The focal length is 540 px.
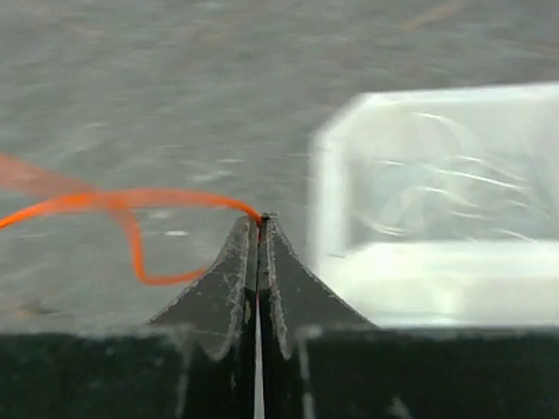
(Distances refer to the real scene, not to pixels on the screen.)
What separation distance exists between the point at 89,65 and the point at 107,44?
31 mm

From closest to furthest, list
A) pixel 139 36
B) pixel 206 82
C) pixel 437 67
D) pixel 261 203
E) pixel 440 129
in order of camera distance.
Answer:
pixel 440 129 < pixel 261 203 < pixel 437 67 < pixel 206 82 < pixel 139 36

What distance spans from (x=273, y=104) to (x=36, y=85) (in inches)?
10.15

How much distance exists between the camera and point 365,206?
1.322ft

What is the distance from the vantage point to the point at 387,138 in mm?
390

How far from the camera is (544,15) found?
0.470 meters

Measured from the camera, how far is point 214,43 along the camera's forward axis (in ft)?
1.720

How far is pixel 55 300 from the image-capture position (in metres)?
0.423

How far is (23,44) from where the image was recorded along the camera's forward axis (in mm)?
575

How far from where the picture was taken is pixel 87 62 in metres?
0.543

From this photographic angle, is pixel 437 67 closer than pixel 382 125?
No

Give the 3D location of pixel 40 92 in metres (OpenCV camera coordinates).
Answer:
(-0.246, -0.120, 0.534)

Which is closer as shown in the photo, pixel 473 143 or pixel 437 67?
pixel 473 143

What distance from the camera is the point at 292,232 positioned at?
415mm

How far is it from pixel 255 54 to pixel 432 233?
24.3 centimetres

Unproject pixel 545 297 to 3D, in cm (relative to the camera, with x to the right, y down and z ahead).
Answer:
(15.6, 5.1, 32.0)

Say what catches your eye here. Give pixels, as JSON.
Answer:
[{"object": "orange cable", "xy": [76, 201]}]

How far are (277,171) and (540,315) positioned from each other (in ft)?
0.708
